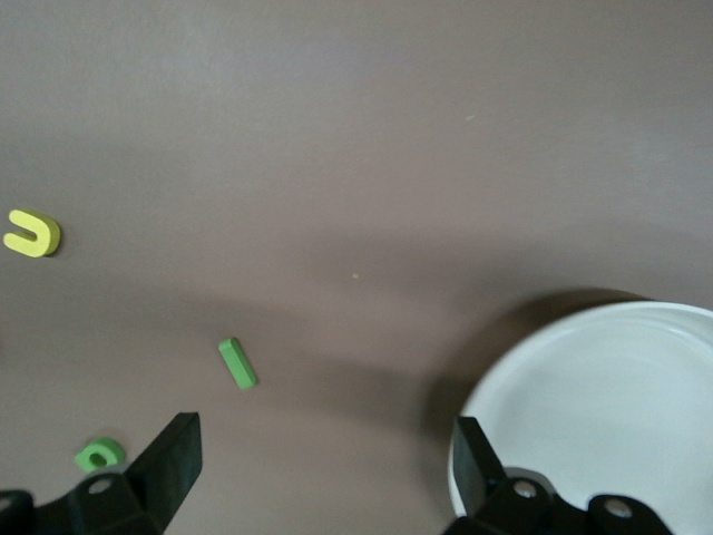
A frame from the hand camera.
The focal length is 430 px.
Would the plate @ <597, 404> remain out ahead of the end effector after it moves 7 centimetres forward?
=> yes
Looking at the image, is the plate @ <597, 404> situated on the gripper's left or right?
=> Hmm, right.
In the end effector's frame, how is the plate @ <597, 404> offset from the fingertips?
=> It's 15.5 centimetres right, 3.2 centimetres down and 8.9 centimetres forward.
